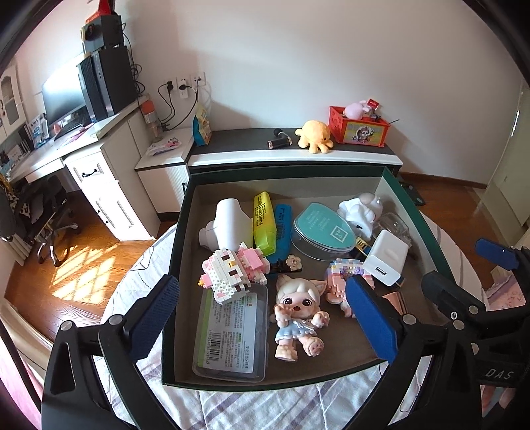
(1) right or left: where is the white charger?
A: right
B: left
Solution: A
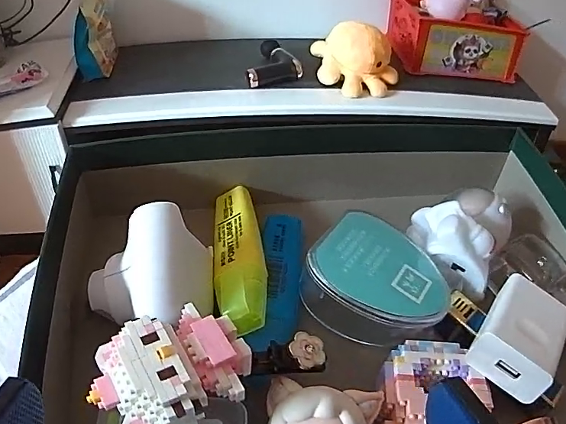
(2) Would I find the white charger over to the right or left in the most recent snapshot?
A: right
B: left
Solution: A
